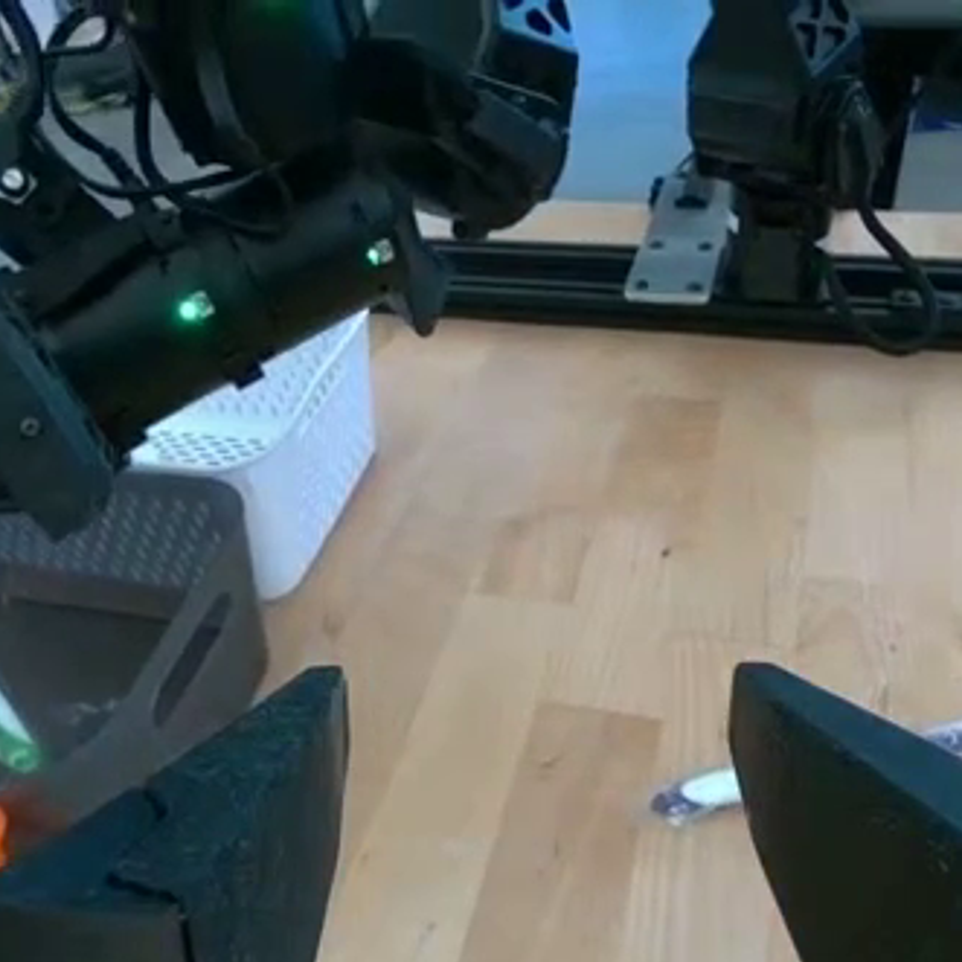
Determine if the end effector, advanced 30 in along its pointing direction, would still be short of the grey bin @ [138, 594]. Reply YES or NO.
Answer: NO
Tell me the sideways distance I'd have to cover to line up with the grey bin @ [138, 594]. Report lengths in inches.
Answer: 6.0 in left
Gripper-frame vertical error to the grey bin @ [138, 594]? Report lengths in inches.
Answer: 4.7 in down
